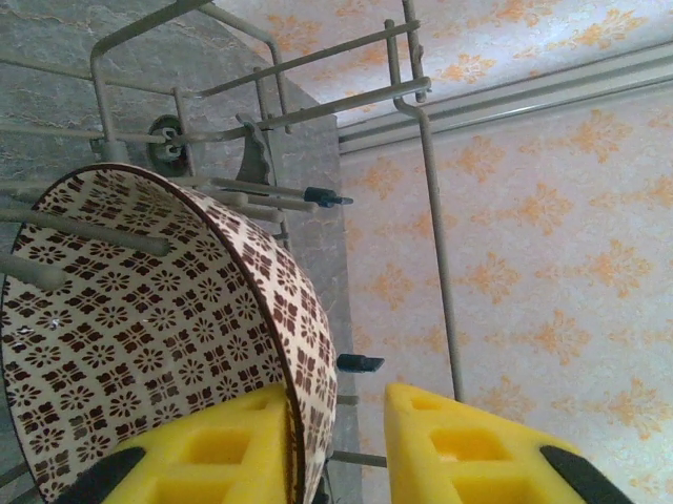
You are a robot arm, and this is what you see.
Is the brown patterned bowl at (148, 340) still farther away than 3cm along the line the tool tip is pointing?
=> Yes
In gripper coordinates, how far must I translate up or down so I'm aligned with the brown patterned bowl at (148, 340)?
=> Down: 2.8cm
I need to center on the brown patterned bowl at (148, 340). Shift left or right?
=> left
